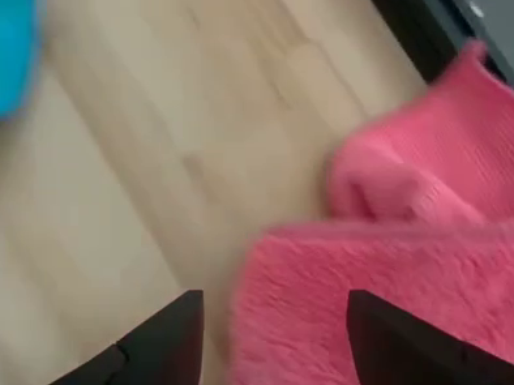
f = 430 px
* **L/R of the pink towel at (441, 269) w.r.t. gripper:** right
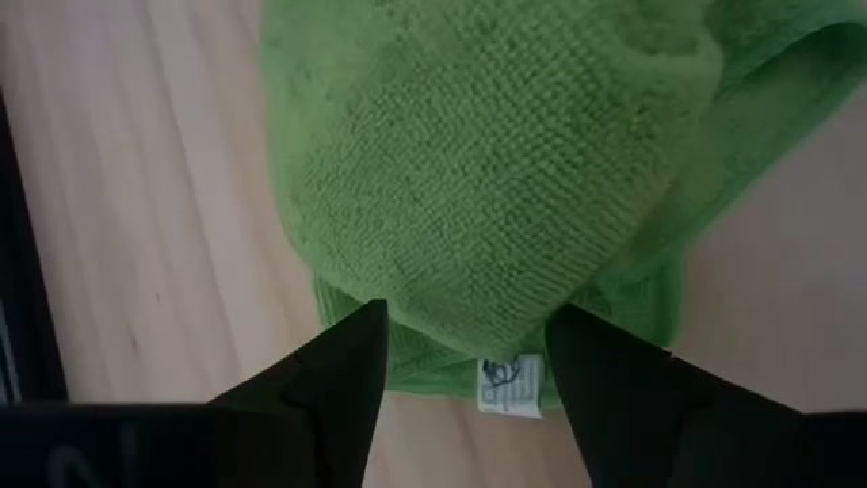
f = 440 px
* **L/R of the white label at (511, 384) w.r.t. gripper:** right
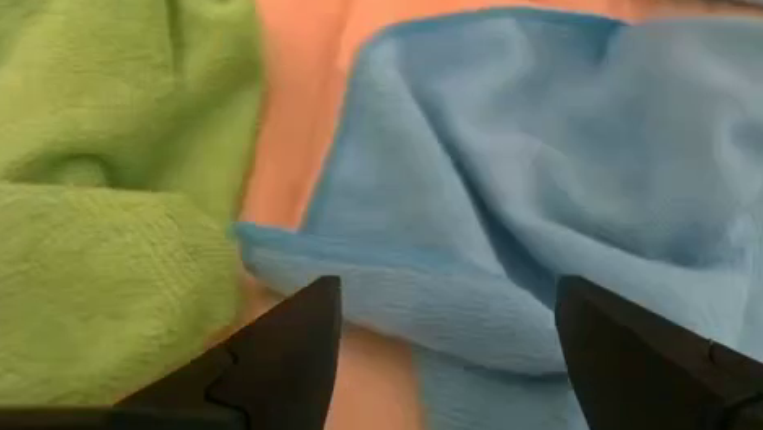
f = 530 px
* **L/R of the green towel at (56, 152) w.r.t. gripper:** left
